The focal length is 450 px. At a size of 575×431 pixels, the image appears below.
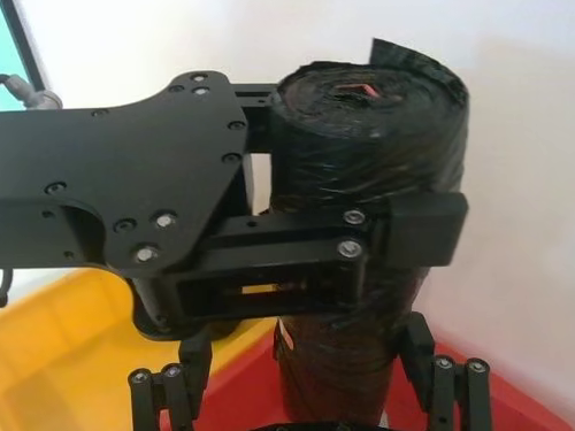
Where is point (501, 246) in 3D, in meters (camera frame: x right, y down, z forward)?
(0.115, 0.017, 0.241)

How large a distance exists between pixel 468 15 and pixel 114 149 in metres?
0.172

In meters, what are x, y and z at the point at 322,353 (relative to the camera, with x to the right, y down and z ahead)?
(0.011, 0.043, 0.140)

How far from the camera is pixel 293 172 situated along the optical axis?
0.119 metres

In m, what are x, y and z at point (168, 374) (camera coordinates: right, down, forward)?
(-0.035, 0.046, 0.130)

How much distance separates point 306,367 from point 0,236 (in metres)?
0.100

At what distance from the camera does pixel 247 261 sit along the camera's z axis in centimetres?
10.4

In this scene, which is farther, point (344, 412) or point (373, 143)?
point (344, 412)

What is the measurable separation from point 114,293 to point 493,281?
31.4 centimetres

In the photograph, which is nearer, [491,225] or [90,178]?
[90,178]

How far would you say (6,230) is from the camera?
122mm

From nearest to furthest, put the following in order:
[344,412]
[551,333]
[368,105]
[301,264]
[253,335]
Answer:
1. [301,264]
2. [368,105]
3. [344,412]
4. [551,333]
5. [253,335]

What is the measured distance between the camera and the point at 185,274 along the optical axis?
101 millimetres

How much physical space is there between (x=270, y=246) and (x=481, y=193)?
0.174 metres

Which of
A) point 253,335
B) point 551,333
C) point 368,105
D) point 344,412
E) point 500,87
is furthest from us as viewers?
point 253,335

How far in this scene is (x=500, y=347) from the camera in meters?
0.266

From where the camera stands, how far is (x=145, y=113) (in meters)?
0.144

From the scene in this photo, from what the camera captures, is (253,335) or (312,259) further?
(253,335)

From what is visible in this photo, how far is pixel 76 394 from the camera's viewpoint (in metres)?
0.359

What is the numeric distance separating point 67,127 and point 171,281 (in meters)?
0.072

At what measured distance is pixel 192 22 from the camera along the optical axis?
36.8cm

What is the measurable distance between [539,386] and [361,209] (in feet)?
0.744

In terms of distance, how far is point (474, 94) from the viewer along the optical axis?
0.224m
